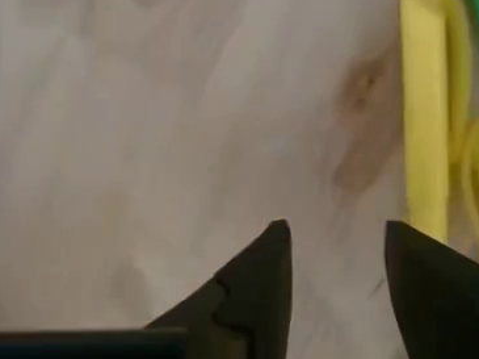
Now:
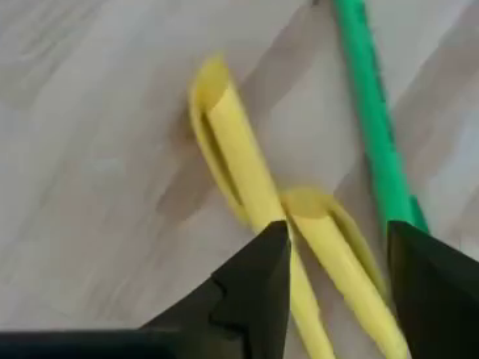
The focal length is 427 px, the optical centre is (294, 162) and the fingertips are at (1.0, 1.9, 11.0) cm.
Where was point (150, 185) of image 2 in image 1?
[325, 157]
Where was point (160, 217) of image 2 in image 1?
[338, 189]
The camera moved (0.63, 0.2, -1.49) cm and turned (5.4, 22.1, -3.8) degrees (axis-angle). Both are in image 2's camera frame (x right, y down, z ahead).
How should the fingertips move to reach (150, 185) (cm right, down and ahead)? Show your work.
Match in image 1: (325, 157)
Lens distortion: small
Without the rotation = (325, 157) rotated by (-5.4, -22.1, 3.8) degrees = (154, 195)
Shift in y = 195 - 185 = 10 px
Pixels from centre = 195 - 162 = 33 px
Depth = (focal length * move down - pixels from centre * move ahead) / shift = (427 * 0.2 - 33 * (-1.49)) / 10 = (85.4 - (-49.17)) / 10 = 134.57 / 10 = 13.5 cm
Right of the camera = (x - centre x) * depth / focal length = (150 - 294) * 13.5 / 427 = -4.6 cm
Down from the camera = (y - centre y) * depth / focal length = (185 - 162) * 13.5 / 427 = 0.7 cm
Offset = (right, down, depth) - fingertips = (-4.6, 0.7, 13.5) - (1.0, 1.9, 11.0) = (-5.6, -1.2, 2.5) cm
Is that point where the fingertips would close? no
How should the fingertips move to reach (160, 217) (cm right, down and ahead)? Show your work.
Match in image 1: (338, 189)
Lens distortion: small
Without the rotation = (338, 189) rotated by (-5.4, -22.1, 3.8) degrees = (166, 229)
Shift in y = 229 - 217 = 12 px
Pixels from centre = 229 - 162 = 67 px
Depth = (focal length * move down - pixels from centre * move ahead) / shift = (427 * 0.2 - 67 * (-1.49)) / 12 = (85.4 - (-99.83)) / 12 = 185.23 / 12 = 15.4 cm
Right of the camera = (x - centre x) * depth / focal length = (160 - 294) * 15.4 / 427 = -4.8 cm
Down from the camera = (y - centre y) * depth / focal length = (217 - 162) * 15.4 / 427 = 2.0 cm
Offset = (right, down, depth) - fingertips = (-4.8, 2.0, 15.4) - (1.0, 1.9, 11.0) = (-5.8, 0.1, 4.4) cm
Is that point where the fingertips would close? no
